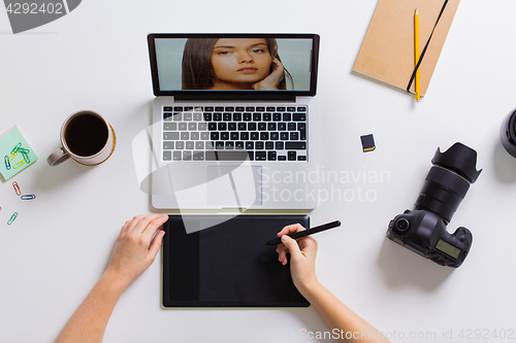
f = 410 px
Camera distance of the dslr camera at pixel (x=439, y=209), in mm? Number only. 746
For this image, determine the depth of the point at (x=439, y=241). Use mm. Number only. 728
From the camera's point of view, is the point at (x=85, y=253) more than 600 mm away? Yes.
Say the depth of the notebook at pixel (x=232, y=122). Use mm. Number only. 782
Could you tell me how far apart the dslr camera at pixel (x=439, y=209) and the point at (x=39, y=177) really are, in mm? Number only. 749
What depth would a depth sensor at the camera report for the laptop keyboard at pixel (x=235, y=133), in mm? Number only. 780
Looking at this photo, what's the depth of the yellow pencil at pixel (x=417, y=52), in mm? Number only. 803
